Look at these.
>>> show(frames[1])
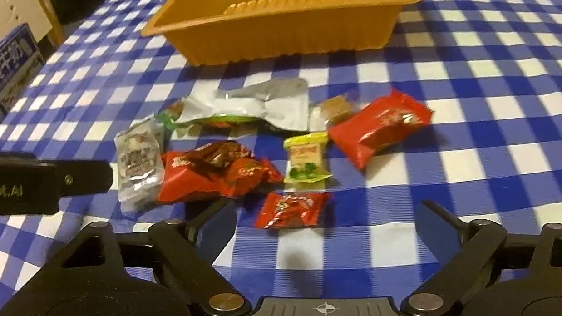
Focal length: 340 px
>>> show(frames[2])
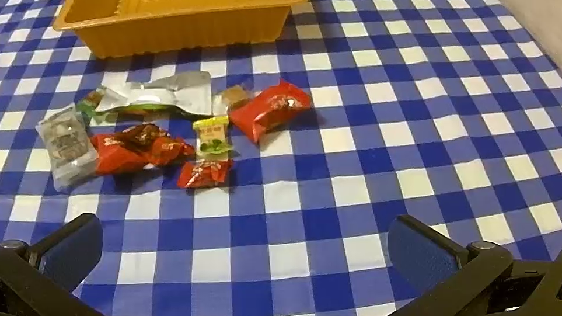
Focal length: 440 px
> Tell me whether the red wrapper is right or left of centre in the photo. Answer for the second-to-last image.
right
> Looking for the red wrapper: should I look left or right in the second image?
left
